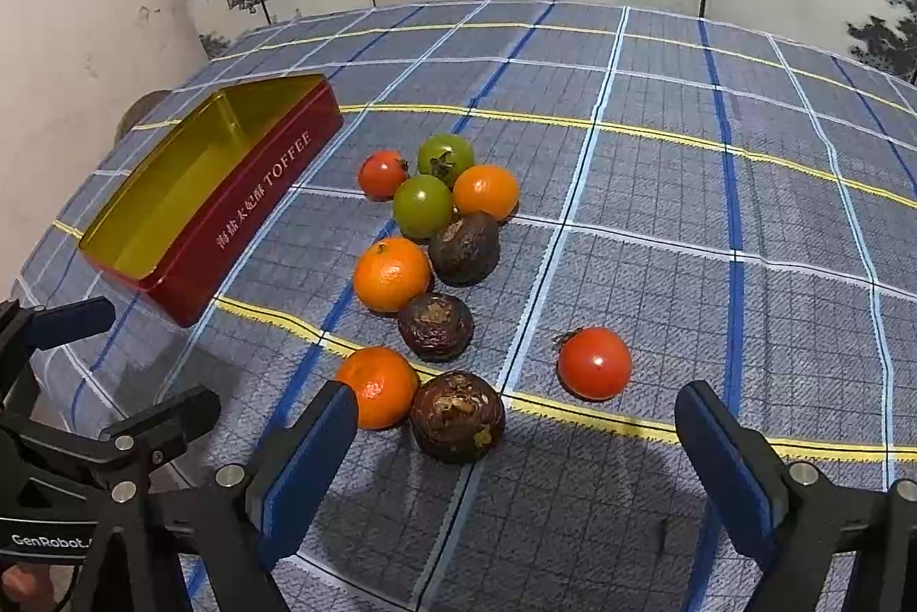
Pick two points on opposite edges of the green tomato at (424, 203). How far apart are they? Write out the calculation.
True size ≈ 3.4 cm
Edge pixels: (397, 222), (447, 189)
Size in pixels = sqrt((447 - 397)^2 + (222 - 189)^2) = 60 px
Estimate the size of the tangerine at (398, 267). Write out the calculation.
True size ≈ 4.0 cm
Edge pixels: (358, 297), (422, 250)
Size in pixels = sqrt((422 - 358)^2 + (297 - 250)^2) = 79 px
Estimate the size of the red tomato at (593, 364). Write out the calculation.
True size ≈ 3.1 cm
Edge pixels: (557, 364), (631, 364)
Size in pixels = 631 - 557 = 74 px
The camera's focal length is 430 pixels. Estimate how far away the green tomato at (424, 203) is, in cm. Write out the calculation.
Depth = focal length * true size / size in pixels = 430 * 3.4 / 60 = 24.4 cm
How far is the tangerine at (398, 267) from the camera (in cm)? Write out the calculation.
Depth = focal length * true size / size in pixels = 430 * 4.0 / 79 = 21.8 cm
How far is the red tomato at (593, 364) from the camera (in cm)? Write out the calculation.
Depth = focal length * true size / size in pixels = 430 * 3.1 / 74 = 18.0 cm
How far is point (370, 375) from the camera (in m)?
0.167
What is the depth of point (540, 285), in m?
0.223
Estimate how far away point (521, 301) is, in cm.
21.8
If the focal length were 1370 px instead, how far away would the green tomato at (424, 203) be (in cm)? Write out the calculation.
Depth = focal length * true size / size in pixels = 1370 * 3.4 / 60 = 77.6 cm
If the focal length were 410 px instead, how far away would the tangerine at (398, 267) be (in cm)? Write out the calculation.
Depth = focal length * true size / size in pixels = 410 * 4.0 / 79 = 20.8 cm
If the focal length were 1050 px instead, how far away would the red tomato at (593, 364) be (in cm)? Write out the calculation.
Depth = focal length * true size / size in pixels = 1050 * 3.1 / 74 = 44.0 cm
